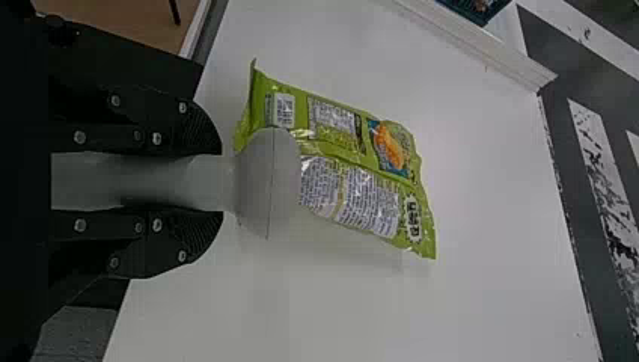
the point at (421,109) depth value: 49.2cm
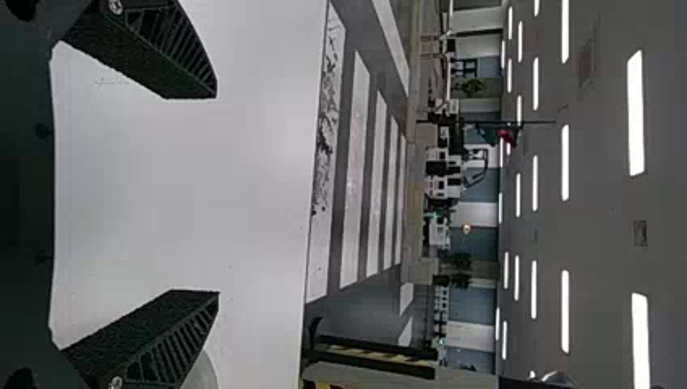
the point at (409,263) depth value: 663.8cm
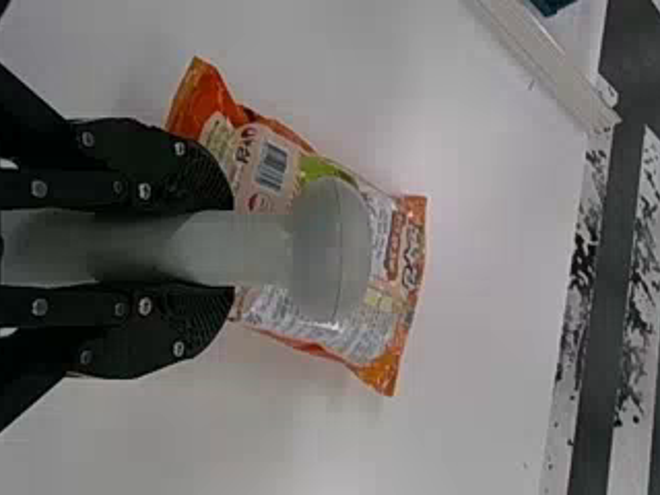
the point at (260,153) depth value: 27.9cm
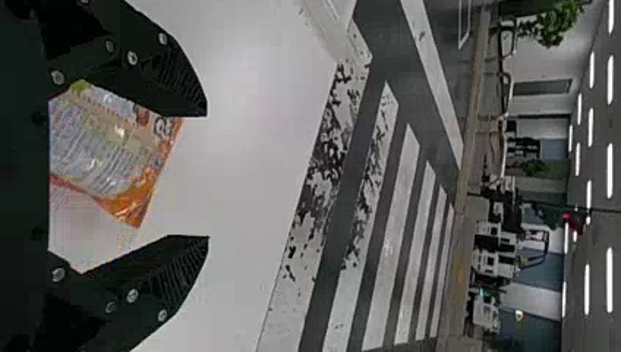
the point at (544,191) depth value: 1252.8cm
